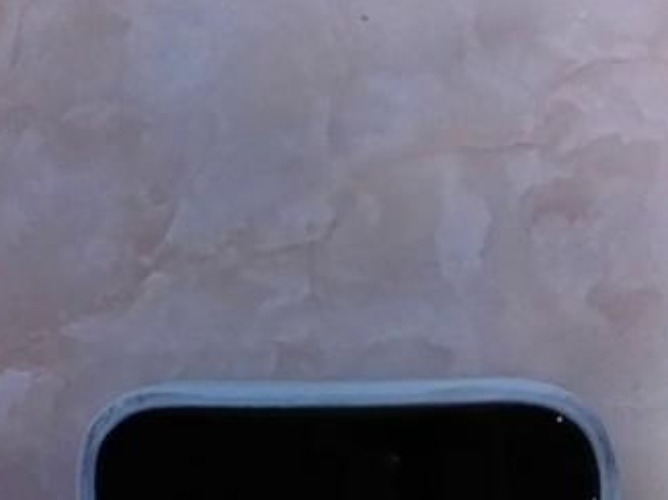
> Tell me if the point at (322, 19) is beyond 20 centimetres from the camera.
no
